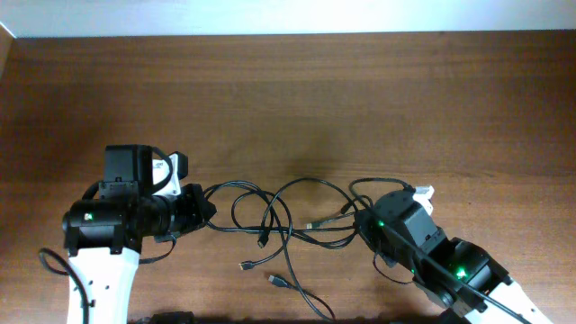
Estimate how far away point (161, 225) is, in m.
0.58
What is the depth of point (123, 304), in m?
0.46
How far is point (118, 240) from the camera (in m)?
0.45
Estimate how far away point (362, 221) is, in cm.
64.5
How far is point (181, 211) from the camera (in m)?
0.61
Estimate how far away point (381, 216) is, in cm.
54.2
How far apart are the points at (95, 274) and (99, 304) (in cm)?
3.1
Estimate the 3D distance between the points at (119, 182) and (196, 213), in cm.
13.1
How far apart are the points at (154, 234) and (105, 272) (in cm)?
15.4
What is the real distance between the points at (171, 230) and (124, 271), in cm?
15.2
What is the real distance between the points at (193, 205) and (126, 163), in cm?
13.0
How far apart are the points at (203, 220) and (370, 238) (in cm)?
26.1
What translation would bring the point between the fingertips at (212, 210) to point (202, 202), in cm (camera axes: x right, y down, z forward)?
-1.2, -1.6, -3.3
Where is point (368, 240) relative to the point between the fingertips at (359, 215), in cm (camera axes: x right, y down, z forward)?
-0.2, 2.8, -9.7
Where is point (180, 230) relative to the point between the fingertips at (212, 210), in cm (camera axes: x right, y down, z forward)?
-3.2, 2.1, -9.5
